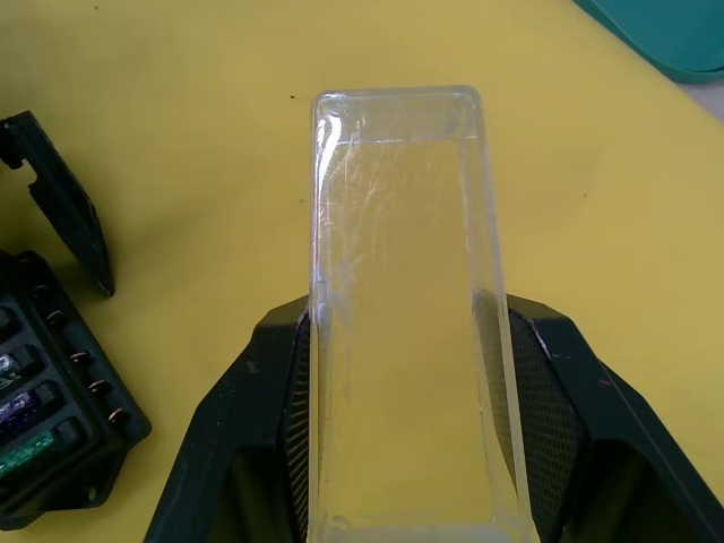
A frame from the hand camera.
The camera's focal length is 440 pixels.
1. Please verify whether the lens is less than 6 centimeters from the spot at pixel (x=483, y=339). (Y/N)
N
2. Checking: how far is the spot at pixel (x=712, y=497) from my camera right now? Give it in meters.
0.05
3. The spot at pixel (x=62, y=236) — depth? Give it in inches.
7
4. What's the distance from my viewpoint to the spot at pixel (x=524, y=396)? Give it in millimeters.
75
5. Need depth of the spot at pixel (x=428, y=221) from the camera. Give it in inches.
4
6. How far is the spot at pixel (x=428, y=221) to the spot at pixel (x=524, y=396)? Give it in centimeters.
4
